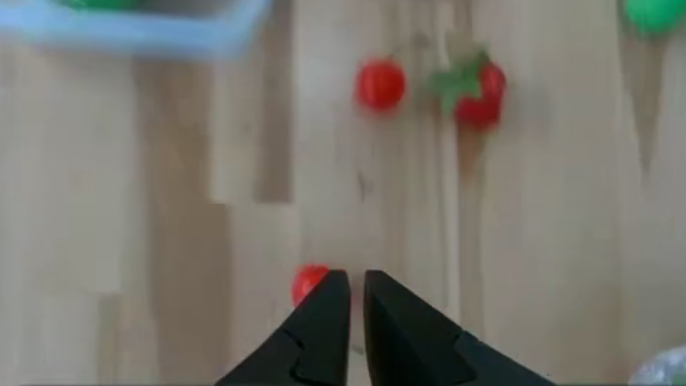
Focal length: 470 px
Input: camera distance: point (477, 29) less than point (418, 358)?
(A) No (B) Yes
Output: (A)
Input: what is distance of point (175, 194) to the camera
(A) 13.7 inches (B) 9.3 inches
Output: (B)
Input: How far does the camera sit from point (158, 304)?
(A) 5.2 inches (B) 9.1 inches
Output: (B)
